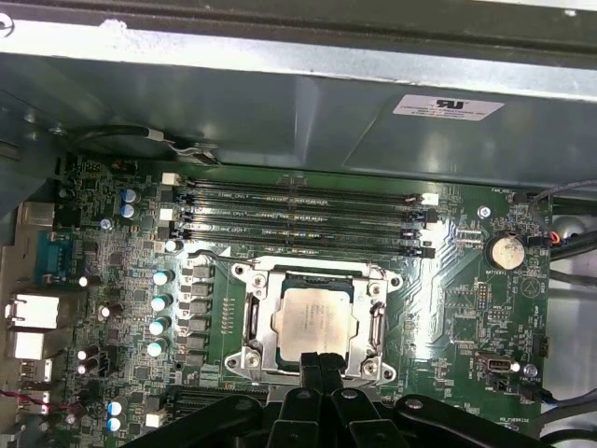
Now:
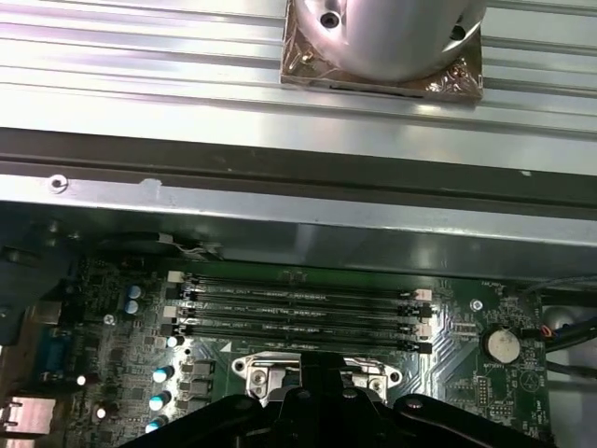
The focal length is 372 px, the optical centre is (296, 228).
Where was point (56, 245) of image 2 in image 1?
[37, 138]
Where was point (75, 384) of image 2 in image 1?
[77, 285]
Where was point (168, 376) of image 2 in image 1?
[169, 279]
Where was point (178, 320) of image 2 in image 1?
[176, 224]
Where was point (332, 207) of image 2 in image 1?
[330, 56]
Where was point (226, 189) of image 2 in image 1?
[203, 33]
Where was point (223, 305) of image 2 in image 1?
[221, 210]
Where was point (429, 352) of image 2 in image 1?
[432, 257]
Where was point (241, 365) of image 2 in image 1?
[241, 269]
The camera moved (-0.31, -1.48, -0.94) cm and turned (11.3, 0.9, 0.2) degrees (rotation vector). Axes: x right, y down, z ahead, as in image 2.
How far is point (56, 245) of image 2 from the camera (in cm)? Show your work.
In image 1: (37, 138)
Lens distortion: small
With the camera's turn undone = (37, 138) rotated by (-11.3, -0.9, -0.2) degrees = (35, 213)
Parallax in y = 213 - 245 = -32 px
Pixels from centre = 213 - 228 = -15 px
Depth = (focal length * move down - pixels from centre * move ahead) / parallax = (372 * (-1.48) - (-15) * (-0.94)) / (-32) = (-550.56 - 14.1) / (-32) = -564.66 / (-32) = 17.6 cm
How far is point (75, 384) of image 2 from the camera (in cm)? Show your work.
In image 1: (77, 285)
Lens distortion: small
With the camera's turn undone = (77, 285) rotated by (-11.3, -0.9, -0.2) degrees = (58, 365)
Parallax in y = 365 - 384 = -19 px
Pixels from centre = 365 - 228 = 137 px
Depth = (focal length * move down - pixels from centre * move ahead) / parallax = (372 * (-1.48) - 137 * (-0.94)) / (-19) = (-550.56 - (-128.78)) / (-19) = -421.78 / (-19) = 22.2 cm
